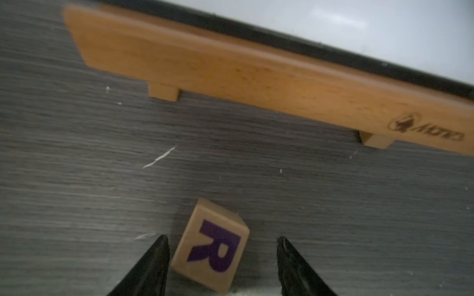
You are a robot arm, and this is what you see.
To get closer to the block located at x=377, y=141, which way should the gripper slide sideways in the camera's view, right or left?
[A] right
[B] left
A

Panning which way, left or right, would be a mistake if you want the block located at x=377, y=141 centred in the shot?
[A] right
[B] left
B

